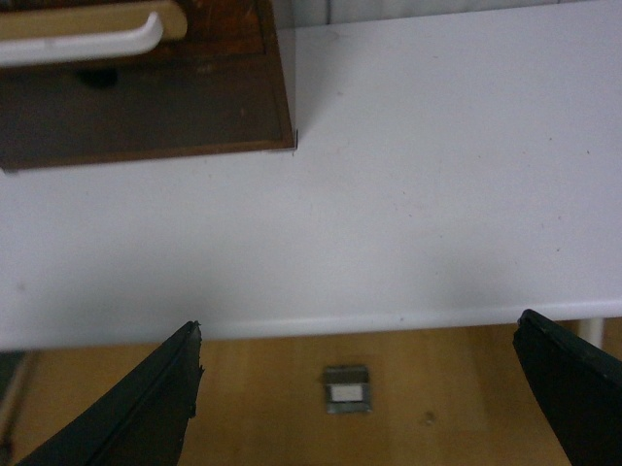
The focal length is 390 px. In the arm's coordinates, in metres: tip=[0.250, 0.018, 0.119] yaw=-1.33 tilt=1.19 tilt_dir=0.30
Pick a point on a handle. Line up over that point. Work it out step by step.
Handle: at (83, 44)
Where the gripper would land: (356, 454)
Gap right in the image ≈ -0.191 m
Gap up in the image ≈ 0.251 m
Image right, in the arm's axes = (cos(yaw), sin(yaw)) = (cos(-1.33), sin(-1.33)) = (0.238, -0.971)
Image up, in the arm's axes = (-sin(yaw), cos(yaw)) = (0.971, 0.238)
Move = gap right * image right + gap up * image up = -0.191 * (0.238, -0.971) + 0.251 * (0.971, 0.238) = (0.198, 0.245) m
Target = tip + move = (0.250, 0.018) + (0.198, 0.245) = (0.448, 0.263) m
Length of the move = sqrt(0.198^2 + 0.245^2) = 0.315 m
Lined up to begin with (within 0.02 m)? 0.315 >= 0.02, so no
